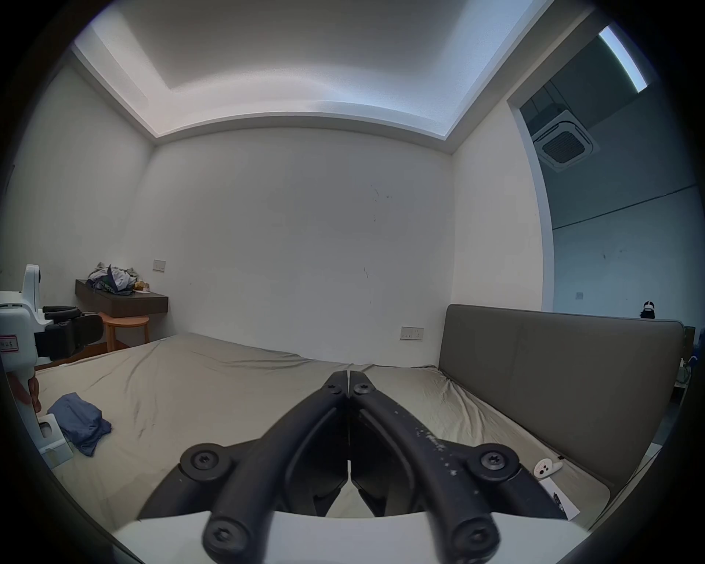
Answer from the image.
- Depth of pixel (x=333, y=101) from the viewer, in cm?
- Its depth is about 140 cm.
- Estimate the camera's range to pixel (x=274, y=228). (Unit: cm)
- Close to 142 cm.
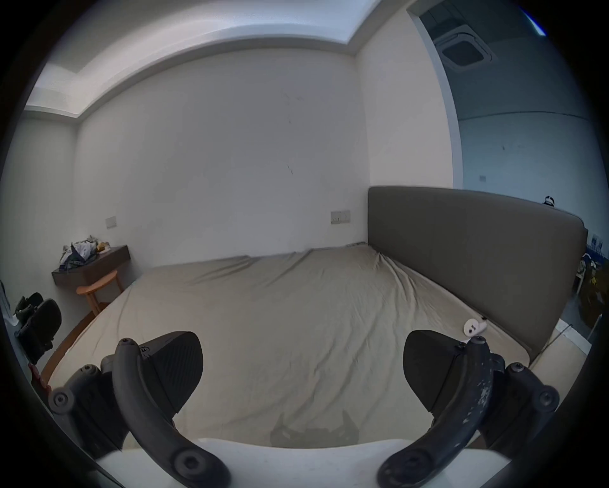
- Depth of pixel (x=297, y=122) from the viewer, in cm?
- Its depth is about 120 cm.
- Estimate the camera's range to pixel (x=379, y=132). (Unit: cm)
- Close to 115 cm.
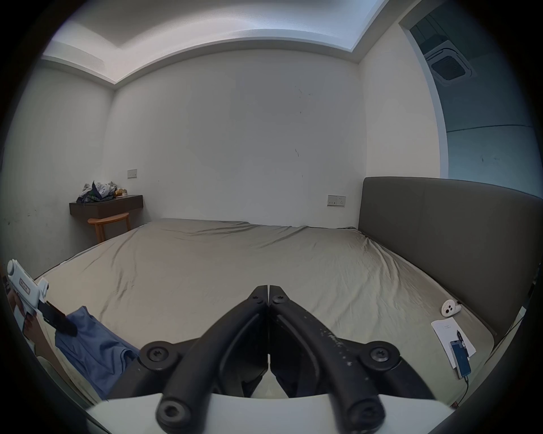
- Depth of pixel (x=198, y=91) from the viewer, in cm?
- Its depth is about 117 cm.
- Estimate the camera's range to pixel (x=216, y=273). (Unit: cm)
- Close to 64 cm.
